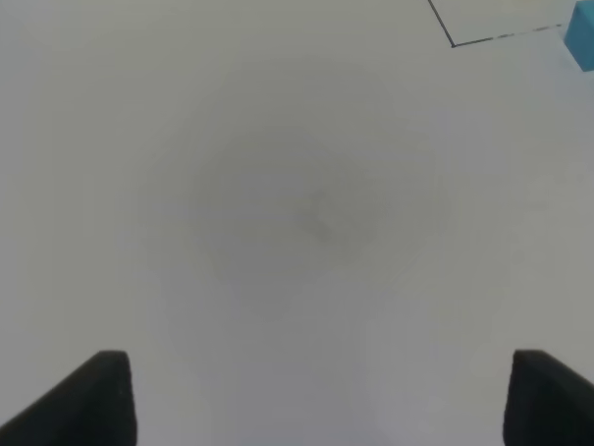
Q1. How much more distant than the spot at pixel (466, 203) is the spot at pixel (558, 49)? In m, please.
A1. 0.075

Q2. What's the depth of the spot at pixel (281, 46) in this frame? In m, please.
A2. 0.530

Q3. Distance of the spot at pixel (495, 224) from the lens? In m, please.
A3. 0.406

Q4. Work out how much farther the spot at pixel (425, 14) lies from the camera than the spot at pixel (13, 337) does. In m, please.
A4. 0.140

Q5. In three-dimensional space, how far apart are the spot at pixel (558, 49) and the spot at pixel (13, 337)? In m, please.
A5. 0.465

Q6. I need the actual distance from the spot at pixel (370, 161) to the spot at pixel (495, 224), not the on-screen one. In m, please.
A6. 0.101

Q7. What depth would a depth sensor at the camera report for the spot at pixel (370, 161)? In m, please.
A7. 0.447

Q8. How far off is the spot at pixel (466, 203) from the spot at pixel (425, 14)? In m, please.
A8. 0.209

